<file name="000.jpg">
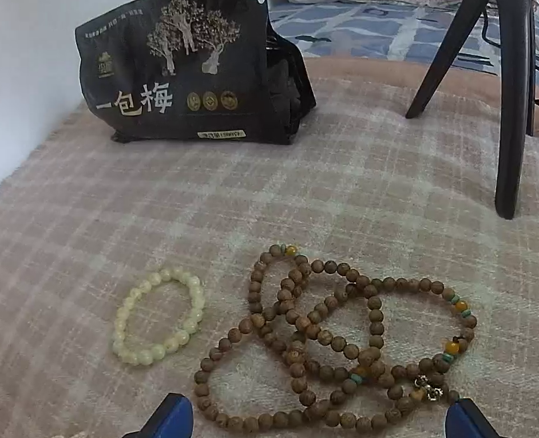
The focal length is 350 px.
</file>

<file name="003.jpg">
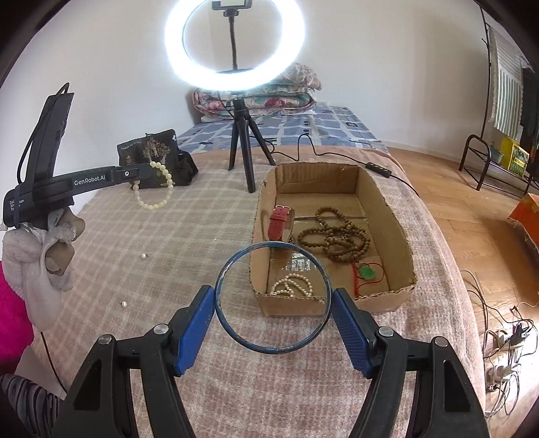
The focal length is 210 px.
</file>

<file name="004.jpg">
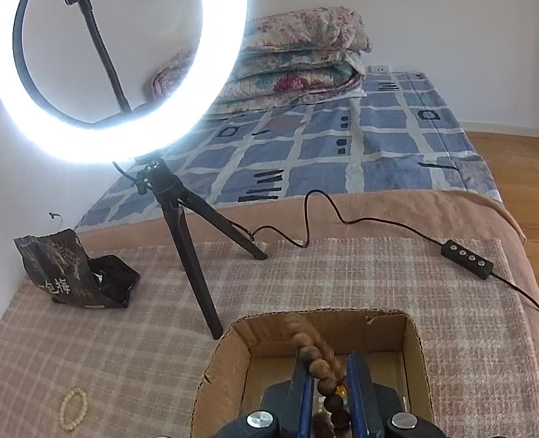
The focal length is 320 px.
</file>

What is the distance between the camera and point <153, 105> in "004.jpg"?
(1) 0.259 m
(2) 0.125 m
1
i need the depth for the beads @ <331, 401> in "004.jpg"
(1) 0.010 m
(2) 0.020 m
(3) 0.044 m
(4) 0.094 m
4
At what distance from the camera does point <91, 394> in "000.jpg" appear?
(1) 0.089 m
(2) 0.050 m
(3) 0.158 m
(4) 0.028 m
3
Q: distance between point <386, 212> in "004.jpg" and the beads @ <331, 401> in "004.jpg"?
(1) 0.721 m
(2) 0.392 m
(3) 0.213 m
2
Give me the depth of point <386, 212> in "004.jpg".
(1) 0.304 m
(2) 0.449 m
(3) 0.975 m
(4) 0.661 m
2
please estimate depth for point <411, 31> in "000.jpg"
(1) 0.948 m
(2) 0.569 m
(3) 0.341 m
2
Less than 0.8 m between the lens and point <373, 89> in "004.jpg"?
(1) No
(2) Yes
1
